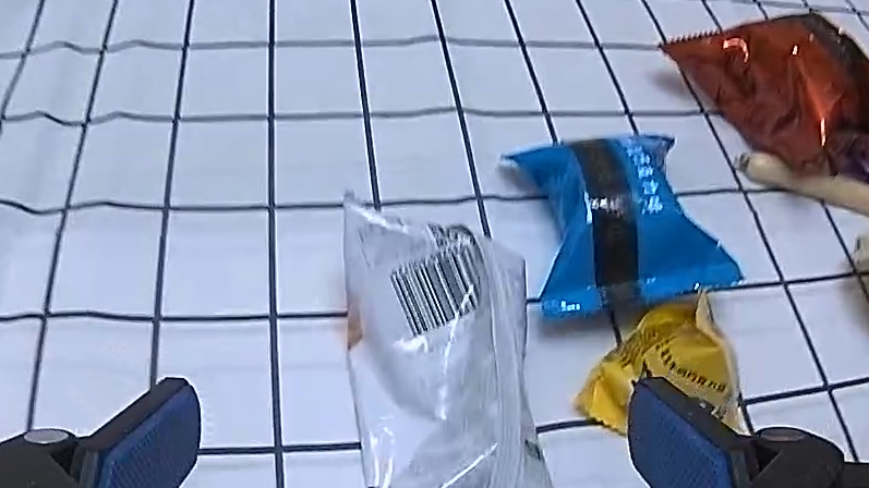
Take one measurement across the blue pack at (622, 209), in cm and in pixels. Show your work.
True span: about 5.8 cm
Endpoints: (606, 138), (645, 305)
Span in pixels = sqrt((645 - 606)^2 + (305 - 138)^2) = 171 px
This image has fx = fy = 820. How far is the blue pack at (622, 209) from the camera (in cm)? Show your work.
Depth = focal length * true span / span in pixels = 820 * 5.8 / 171 = 27.8 cm
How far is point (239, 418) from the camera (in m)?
0.234
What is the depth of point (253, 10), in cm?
36.6
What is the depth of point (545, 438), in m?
0.239
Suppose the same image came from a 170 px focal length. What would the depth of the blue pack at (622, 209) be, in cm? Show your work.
Depth = focal length * true span / span in pixels = 170 * 5.8 / 171 = 5.8 cm
